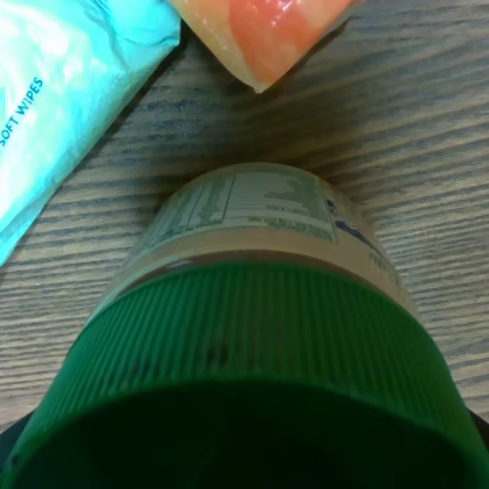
| remaining stroke from the jaw tips to the orange packet at (261, 33) | 0.02 m |
| lateral and vertical gripper move to the orange packet at (261, 33) | right: 0.00 m and up: 0.07 m |
| Aim at the jar at (261, 232) image vertical direction | up |
